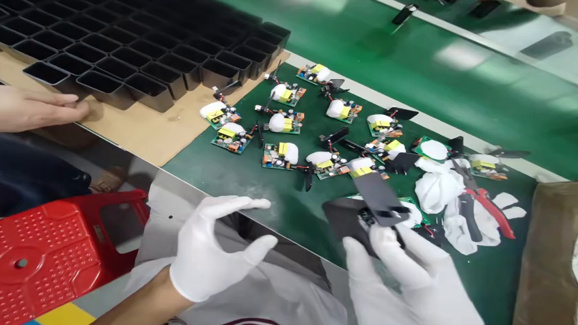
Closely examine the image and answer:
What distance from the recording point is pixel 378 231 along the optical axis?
0.20m

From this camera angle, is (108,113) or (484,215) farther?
(484,215)

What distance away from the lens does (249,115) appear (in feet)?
1.18

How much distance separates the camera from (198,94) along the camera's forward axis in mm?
345

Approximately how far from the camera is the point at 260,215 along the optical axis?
0.33 meters

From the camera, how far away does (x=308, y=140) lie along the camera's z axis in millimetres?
390

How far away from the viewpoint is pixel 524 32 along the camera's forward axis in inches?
31.58

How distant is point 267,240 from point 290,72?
1.231 feet

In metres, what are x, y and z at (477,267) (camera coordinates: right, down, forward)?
(0.256, 0.190, 0.396)

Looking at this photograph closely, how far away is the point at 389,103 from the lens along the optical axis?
0.45m

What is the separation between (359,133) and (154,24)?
0.42 m

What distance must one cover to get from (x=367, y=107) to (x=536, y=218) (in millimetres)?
348

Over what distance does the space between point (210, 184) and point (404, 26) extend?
4.426ft

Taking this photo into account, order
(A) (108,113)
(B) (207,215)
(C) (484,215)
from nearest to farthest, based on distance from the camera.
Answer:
(B) (207,215) → (A) (108,113) → (C) (484,215)

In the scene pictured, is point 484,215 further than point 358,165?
Yes

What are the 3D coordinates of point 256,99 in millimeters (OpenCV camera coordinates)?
(-57, -145, 374)

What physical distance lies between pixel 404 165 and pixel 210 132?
304 mm

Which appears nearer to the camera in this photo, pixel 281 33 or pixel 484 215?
pixel 281 33

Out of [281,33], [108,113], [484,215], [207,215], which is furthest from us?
[484,215]

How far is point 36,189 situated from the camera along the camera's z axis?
45.3 centimetres

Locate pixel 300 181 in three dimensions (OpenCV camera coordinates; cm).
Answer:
(1.5, 3.6, 35.8)

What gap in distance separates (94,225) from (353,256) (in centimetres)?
63.0

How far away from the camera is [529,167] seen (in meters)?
0.52
